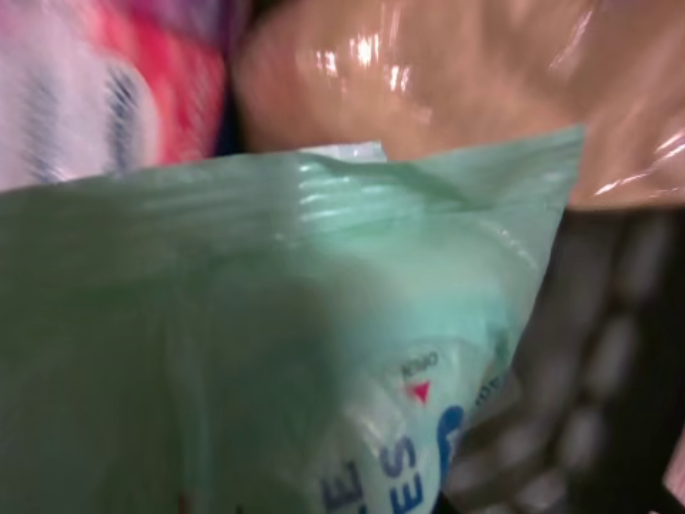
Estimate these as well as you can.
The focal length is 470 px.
The scene depth at the spot at (x=560, y=457) is 17.9 centimetres.
The camera sees the spot at (x=515, y=456) at a depth of 17.9 centimetres.
Looking through the camera, the spot at (x=604, y=413) is about 17.2 centimetres away.
The photo places the spot at (x=577, y=213) at a depth of 15.9 centimetres.
The spot at (x=591, y=420) lies at roughly 17.5 centimetres from the camera.
The camera is separated from the spot at (x=632, y=444) by 16.9 centimetres.
